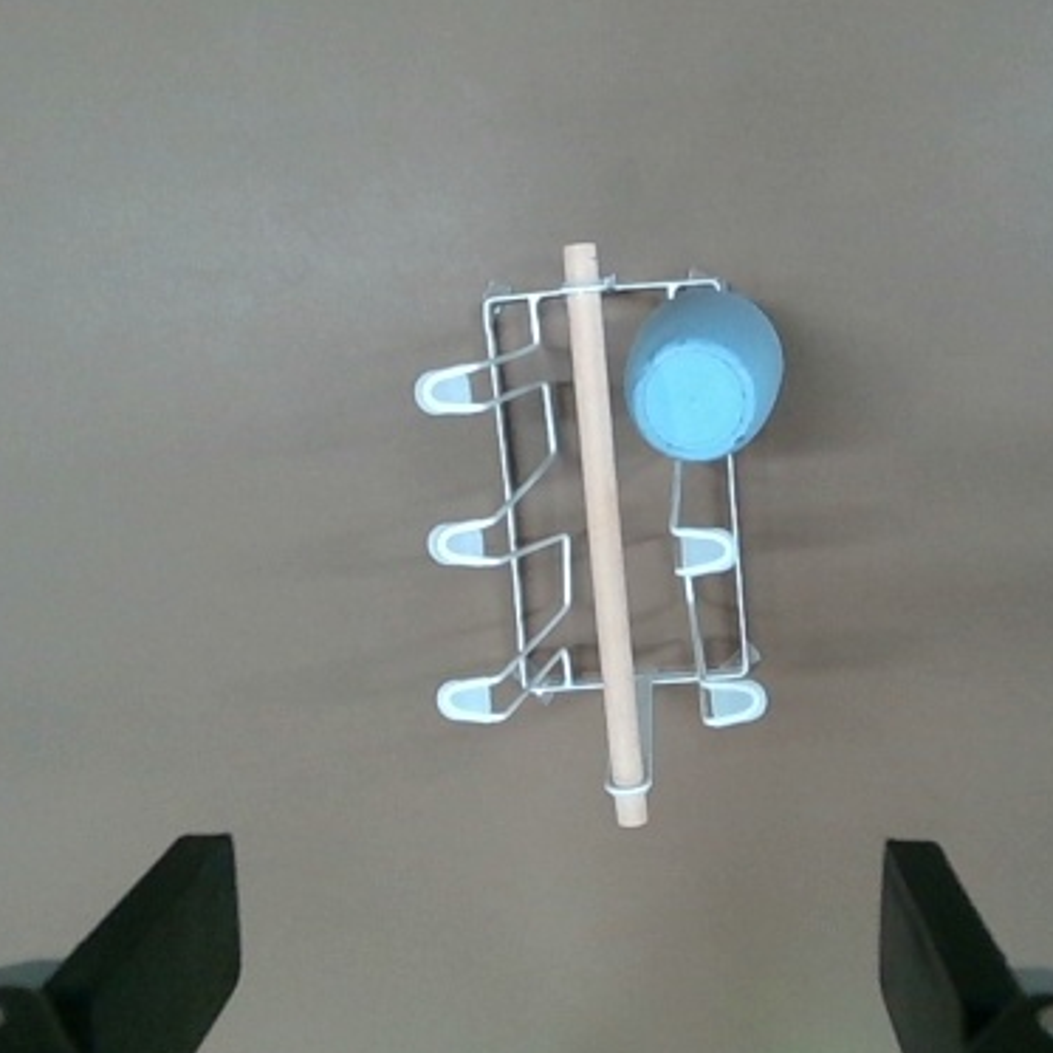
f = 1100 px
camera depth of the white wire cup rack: 24.5in
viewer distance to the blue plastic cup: 18.0in
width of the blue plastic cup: 2.5in
